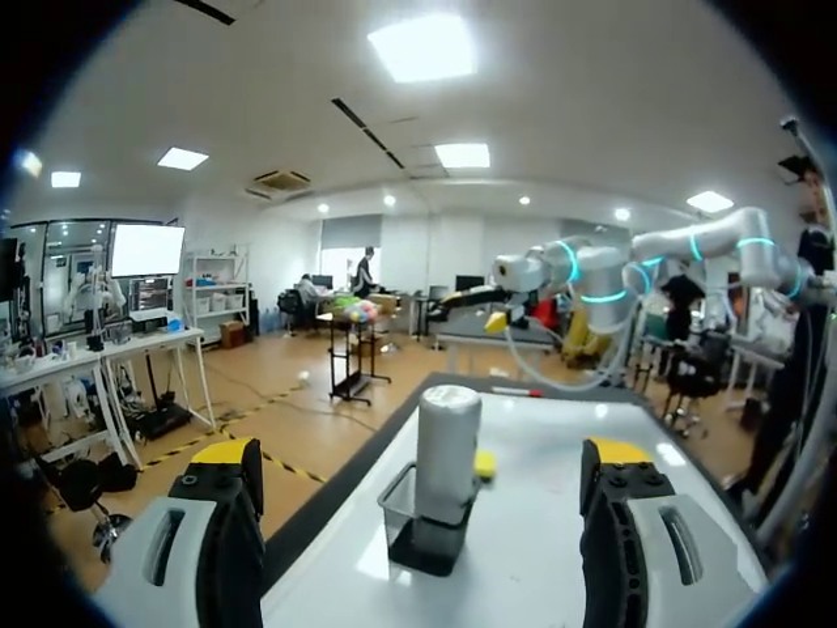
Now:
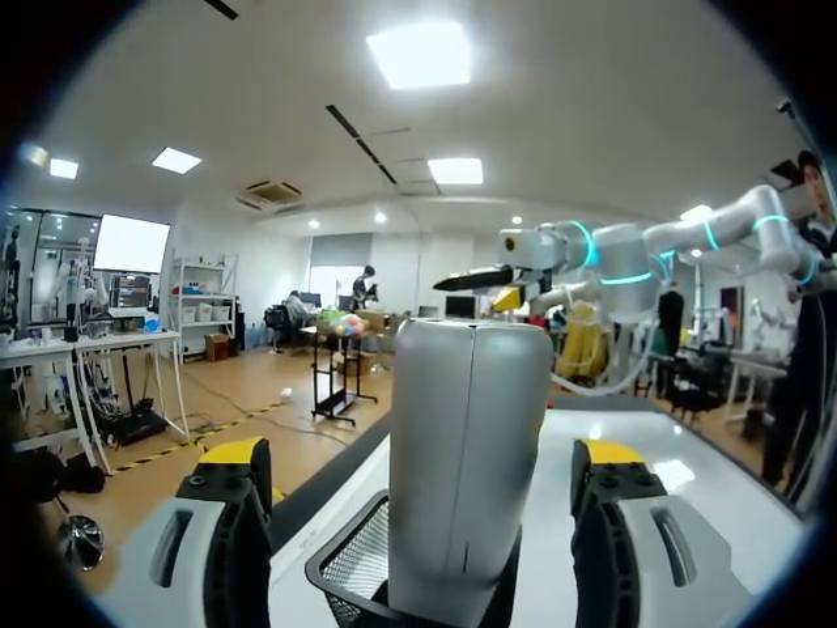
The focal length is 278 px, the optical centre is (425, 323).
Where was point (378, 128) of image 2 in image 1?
[384, 119]
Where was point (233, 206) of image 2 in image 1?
[242, 196]
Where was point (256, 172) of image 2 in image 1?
[264, 163]
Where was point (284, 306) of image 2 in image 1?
[296, 290]
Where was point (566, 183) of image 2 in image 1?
[573, 167]
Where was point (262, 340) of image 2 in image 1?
[276, 324]
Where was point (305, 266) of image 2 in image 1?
[316, 248]
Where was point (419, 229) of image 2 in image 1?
[428, 210]
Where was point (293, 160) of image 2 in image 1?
[300, 150]
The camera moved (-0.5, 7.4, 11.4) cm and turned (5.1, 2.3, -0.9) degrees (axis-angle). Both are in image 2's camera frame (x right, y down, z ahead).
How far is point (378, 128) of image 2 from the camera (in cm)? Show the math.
Same point in image 1: (384, 119)
Lens distortion: too large to triangulate
Depth by eye ≈ 211.8 cm
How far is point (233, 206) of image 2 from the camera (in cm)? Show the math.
Same point in image 1: (242, 196)
Lens distortion: too large to triangulate
Depth by eye ≈ 361.9 cm
